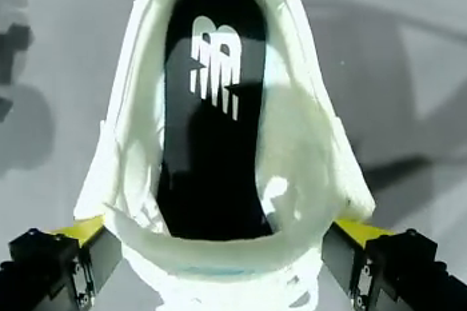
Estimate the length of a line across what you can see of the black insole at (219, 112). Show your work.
True size: about 5.6 cm
Edges: (166, 114), (259, 112)
Size in the image = sqrt((259 - 166)^2 + (114 - 112)^2) = 93 px
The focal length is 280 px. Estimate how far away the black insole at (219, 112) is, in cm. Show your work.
Distance from the camera = focal length * true size / size in the image = 280 * 5.6 / 93 = 16.9 cm
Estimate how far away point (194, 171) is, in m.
0.171
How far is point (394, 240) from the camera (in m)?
0.069
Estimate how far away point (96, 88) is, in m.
0.200
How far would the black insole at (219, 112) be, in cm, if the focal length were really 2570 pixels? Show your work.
Distance from the camera = focal length * true size / size in the image = 2570 * 5.6 / 93 = 154.8 cm
